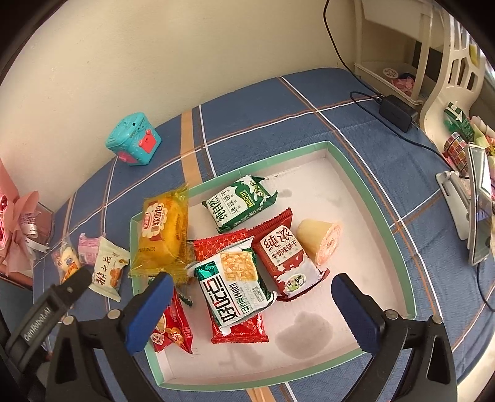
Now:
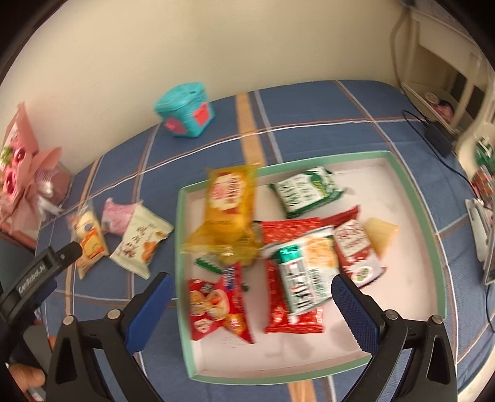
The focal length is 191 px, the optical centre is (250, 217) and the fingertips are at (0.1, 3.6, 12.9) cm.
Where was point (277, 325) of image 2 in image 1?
[217, 336]
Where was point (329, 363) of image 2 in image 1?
[281, 371]
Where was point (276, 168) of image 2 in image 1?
[205, 185]
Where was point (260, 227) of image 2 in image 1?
[193, 246]
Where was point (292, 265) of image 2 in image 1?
[211, 282]
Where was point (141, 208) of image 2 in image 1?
[105, 240]
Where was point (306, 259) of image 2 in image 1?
[223, 275]
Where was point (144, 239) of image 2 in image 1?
[110, 267]
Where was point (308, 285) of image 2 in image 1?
[230, 299]
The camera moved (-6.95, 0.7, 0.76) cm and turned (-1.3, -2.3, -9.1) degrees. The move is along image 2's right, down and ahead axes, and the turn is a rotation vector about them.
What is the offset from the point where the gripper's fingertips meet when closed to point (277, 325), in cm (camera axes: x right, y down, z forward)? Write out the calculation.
In image 1: (217, 336)
Lens distortion: too large to triangulate
Estimated depth ≈ 16.5 cm
Right of the camera ≈ 2.6 cm
Down from the camera ≈ 10.6 cm
Offset = (right, down, depth) − fingertips = (2.6, 10.6, 16.5) − (0.1, 3.6, 12.9) = (2.5, 7.0, 3.6) cm
Would closing now pinch that exact spot? no
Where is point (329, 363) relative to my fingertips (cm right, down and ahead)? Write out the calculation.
In image 1: (281, 371)
Lens distortion: too large to triangulate
Estimated depth ≈ 14.0 cm
Right of the camera ≈ 8.0 cm
Down from the camera ≈ 14.9 cm
Offset = (right, down, depth) − fingertips = (8.0, 14.9, 14.0) − (0.1, 3.6, 12.9) = (7.9, 11.3, 1.1) cm
Would closing now pinch that exact spot? no
